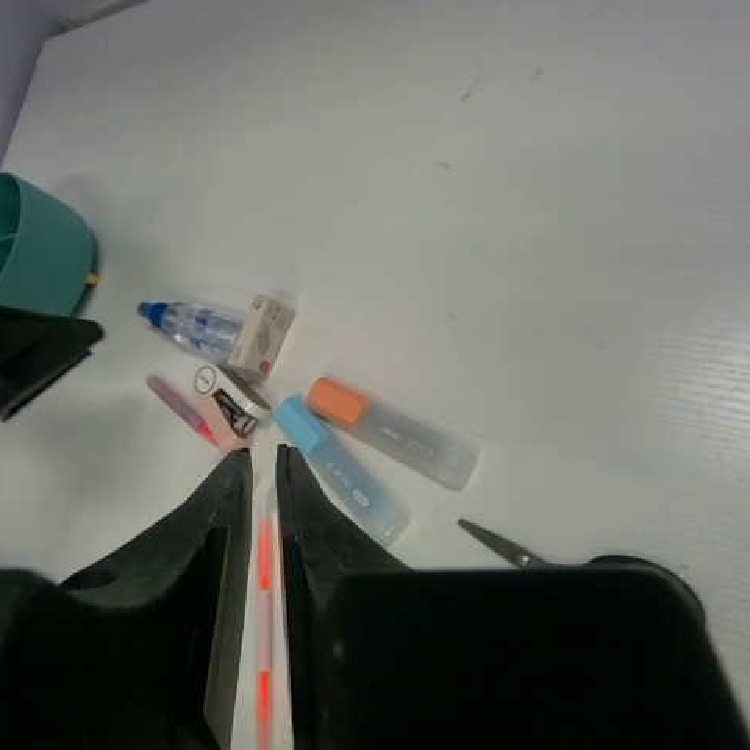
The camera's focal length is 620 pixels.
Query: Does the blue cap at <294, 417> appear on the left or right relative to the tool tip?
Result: Right
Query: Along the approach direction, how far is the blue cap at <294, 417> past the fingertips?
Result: 159 millimetres
